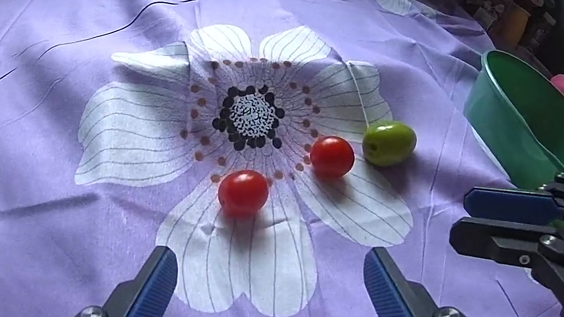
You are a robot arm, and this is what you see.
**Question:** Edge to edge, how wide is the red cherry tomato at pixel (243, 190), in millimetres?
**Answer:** I'd say 27 mm.

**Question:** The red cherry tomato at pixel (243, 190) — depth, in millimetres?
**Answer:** Roughly 165 mm.

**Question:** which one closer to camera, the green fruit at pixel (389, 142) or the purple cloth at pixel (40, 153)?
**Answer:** Looks like the purple cloth.

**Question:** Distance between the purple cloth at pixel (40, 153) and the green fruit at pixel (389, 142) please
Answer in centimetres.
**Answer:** I'd say 23.1 cm.

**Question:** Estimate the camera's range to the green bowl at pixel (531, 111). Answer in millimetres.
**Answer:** About 291 mm from the camera.

